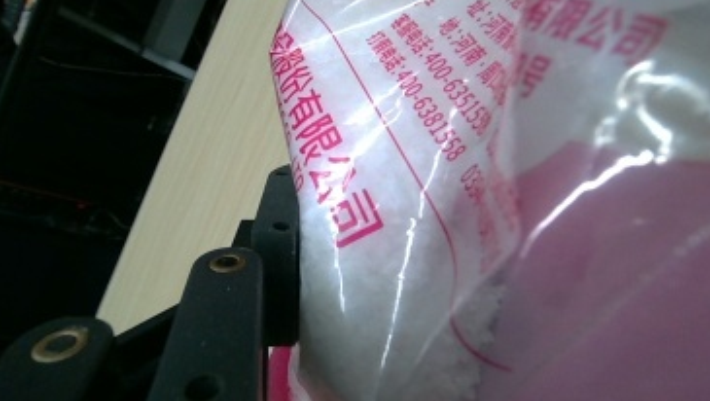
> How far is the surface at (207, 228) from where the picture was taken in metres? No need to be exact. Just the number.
0.4
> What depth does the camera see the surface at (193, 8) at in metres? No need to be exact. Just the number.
1.5
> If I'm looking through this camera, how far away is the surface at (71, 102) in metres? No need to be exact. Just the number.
1.4
